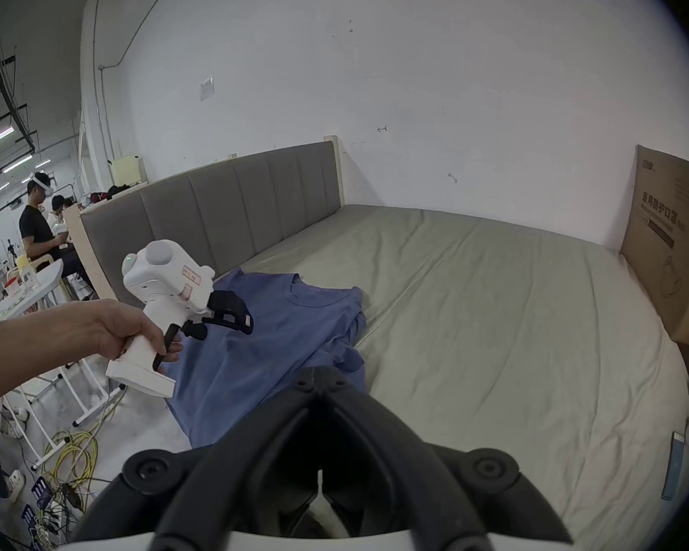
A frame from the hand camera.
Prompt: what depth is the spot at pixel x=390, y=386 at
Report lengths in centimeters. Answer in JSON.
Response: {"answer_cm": 36.6}

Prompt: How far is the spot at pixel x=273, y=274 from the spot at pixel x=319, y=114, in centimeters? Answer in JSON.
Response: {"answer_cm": 95.6}

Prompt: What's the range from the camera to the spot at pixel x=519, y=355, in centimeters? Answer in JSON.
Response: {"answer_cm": 37.2}

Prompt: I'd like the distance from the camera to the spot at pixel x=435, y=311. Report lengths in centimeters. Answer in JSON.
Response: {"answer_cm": 50.8}

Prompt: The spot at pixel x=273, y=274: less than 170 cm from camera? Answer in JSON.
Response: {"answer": true}

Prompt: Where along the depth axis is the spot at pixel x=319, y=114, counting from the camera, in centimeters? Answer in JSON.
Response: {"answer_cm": 111.5}

